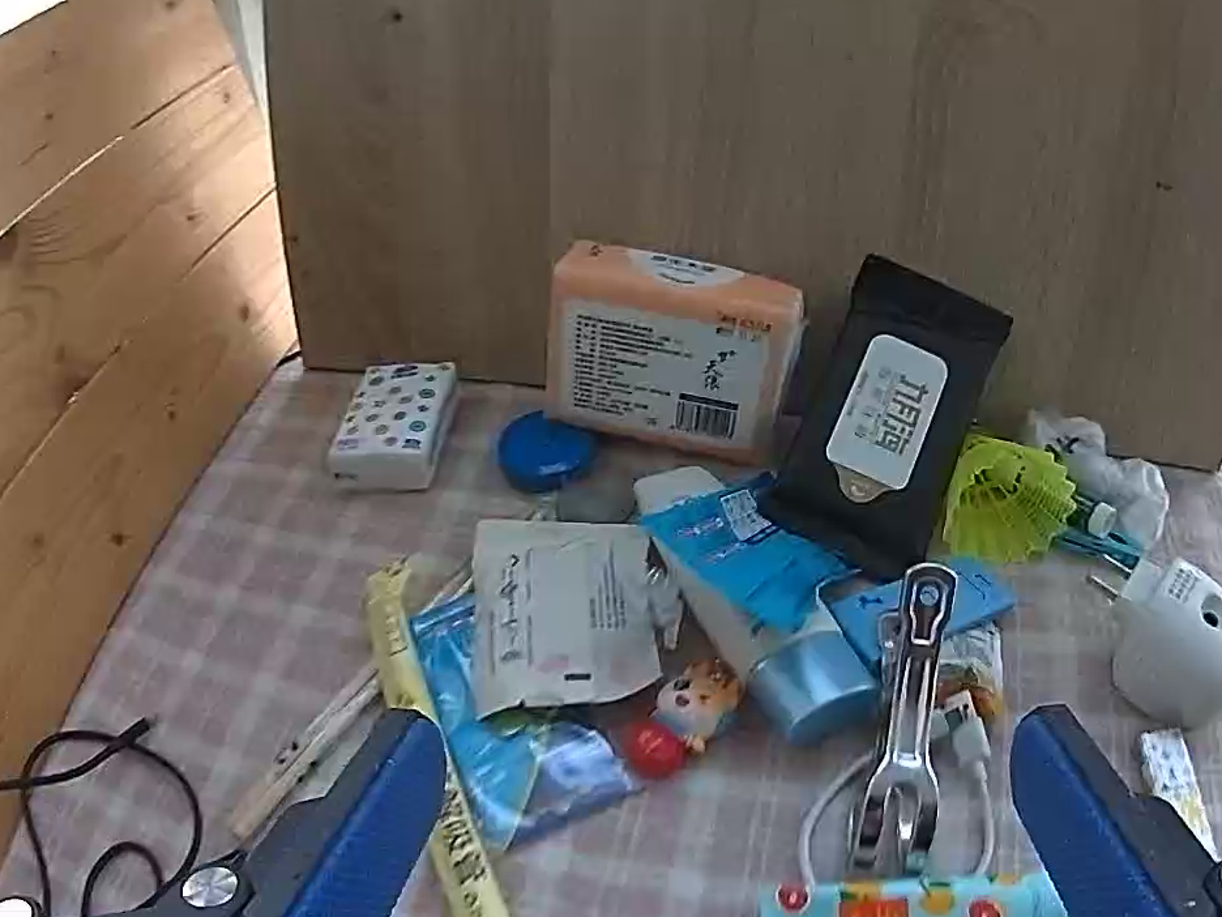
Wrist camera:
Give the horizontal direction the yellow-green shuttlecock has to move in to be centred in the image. Left
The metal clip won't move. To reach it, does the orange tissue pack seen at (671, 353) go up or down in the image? Down
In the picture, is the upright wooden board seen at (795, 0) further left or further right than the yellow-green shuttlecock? Left
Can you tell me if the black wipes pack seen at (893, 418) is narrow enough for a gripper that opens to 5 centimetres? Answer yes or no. No
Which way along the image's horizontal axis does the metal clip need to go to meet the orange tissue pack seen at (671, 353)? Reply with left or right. Left
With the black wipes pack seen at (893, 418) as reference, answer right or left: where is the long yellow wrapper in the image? Left
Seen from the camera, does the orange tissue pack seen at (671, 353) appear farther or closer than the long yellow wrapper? Farther
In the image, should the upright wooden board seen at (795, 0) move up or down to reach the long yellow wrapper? Down
